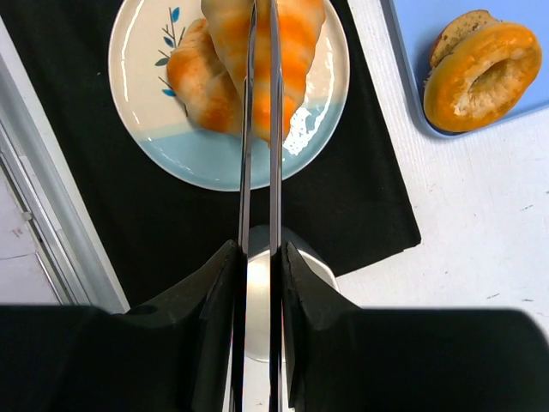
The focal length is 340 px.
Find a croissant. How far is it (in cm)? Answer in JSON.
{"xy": [199, 79], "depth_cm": 26.2}
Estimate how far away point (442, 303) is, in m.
0.367
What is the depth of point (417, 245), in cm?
33.2
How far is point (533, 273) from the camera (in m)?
0.375
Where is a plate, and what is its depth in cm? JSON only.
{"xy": [201, 156], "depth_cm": 30.4}
